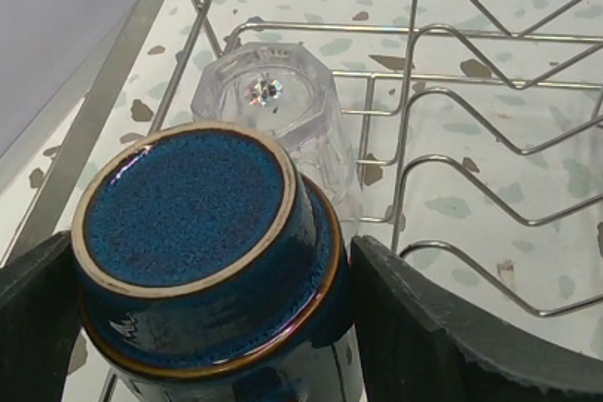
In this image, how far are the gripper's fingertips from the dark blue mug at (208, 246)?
approximately 0.043 m
